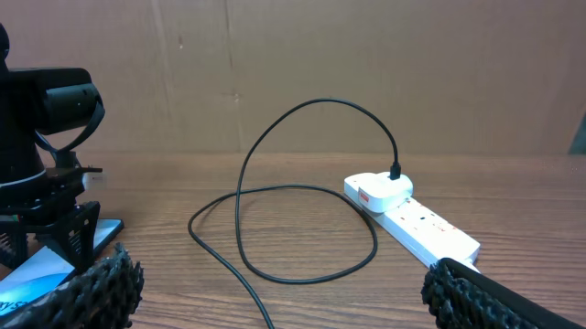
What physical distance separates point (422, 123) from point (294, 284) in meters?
0.43

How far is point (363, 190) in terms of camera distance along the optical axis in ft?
1.28

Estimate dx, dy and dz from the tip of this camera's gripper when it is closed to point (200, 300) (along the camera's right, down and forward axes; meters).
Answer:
(-0.092, 0.107, 0.210)

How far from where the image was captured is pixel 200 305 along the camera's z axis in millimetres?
300

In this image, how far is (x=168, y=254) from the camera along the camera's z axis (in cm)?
36.7

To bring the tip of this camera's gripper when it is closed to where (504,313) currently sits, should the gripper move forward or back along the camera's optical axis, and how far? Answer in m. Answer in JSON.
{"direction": "back", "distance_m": 0.030}

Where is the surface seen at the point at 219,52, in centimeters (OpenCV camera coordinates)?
(-13.7, -21.4, 57.1)

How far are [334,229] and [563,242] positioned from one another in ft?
0.91

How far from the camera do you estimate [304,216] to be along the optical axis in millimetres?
430

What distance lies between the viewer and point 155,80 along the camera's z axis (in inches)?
23.92

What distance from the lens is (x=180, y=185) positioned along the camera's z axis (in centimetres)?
52.7

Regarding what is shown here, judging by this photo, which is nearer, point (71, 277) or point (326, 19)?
point (71, 277)

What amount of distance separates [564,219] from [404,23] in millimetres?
383

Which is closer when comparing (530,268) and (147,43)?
(530,268)

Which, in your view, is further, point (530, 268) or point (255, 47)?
point (255, 47)

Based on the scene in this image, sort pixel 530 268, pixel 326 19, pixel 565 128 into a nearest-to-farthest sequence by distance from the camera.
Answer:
pixel 530 268 → pixel 326 19 → pixel 565 128

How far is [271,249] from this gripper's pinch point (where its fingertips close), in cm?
28.4

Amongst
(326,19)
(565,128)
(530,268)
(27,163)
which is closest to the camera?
(27,163)

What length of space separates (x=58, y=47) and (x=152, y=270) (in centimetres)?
54.3

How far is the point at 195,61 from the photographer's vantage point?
22.95 inches

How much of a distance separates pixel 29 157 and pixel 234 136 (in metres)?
0.39

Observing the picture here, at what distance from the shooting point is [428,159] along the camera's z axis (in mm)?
581

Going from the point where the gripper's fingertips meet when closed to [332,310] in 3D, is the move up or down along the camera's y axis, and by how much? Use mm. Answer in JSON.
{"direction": "down", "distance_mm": 109}

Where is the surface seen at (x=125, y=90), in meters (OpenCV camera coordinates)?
(-0.347, -0.154, 0.624)

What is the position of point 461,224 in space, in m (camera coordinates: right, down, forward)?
(0.231, 0.083, 0.399)

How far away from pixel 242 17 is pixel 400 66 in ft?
1.00

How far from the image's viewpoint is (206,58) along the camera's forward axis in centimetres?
57.9
